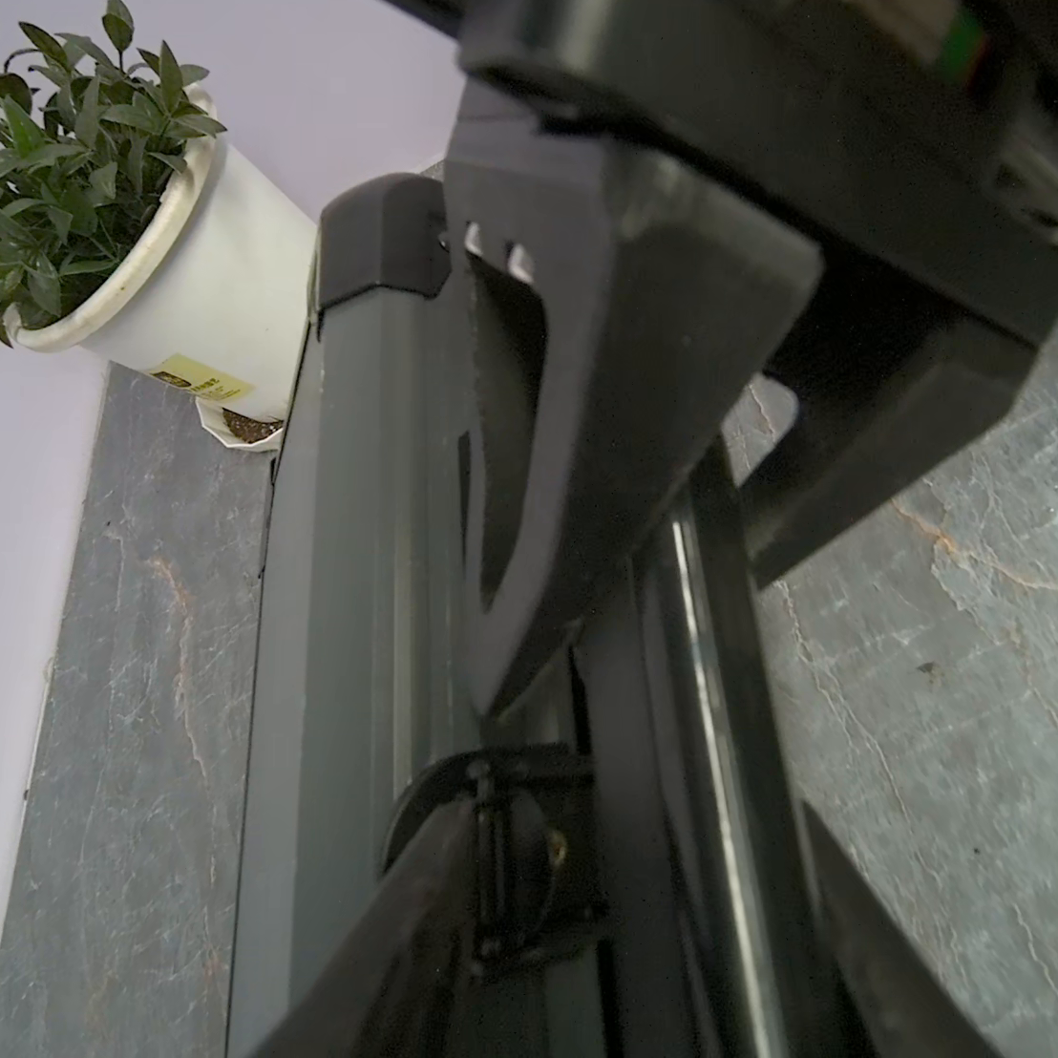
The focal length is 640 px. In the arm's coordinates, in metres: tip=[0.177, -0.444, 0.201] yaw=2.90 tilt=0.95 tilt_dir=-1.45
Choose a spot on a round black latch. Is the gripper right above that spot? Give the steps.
Round black latch: pixel (508, 856)
Where the gripper would land: (610, 839)
Gap right in the picture: about -0.007 m
Gap up in the picture: about -0.001 m
Picture right, in the arm's axes = (cos(yaw), sin(yaw)) = (cos(2.90), sin(2.90)) = (-0.971, 0.239)
Picture up, in the arm's axes = (-sin(yaw), cos(yaw)) = (-0.239, -0.971)
Move = gap right * picture right + gap up * picture up = -0.007 * (-0.971, 0.239) + (-0.001) * (-0.239, -0.971) = (0.007, -0.001) m
Goal = tip + move = (0.177, -0.444) + (0.007, -0.001) = (0.184, -0.445) m
Length of the move = sqrt(0.007^2 + (-0.001)^2) = 0.007 m
Lined up (within 0.02 m)? 0.007 < 0.02, so yes
